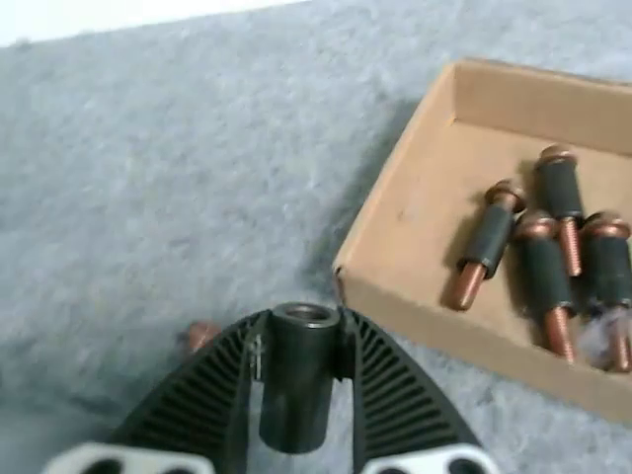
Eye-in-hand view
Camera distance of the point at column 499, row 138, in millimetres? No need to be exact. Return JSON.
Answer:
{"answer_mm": 261}
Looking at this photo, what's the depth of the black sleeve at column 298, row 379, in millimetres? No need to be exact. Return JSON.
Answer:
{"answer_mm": 115}
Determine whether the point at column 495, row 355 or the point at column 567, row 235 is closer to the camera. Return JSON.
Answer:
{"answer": "point at column 495, row 355"}
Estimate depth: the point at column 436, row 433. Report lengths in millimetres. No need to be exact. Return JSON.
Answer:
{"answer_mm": 82}
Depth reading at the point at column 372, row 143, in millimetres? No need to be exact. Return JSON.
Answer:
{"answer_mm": 277}
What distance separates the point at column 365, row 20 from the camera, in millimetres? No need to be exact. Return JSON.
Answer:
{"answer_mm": 367}
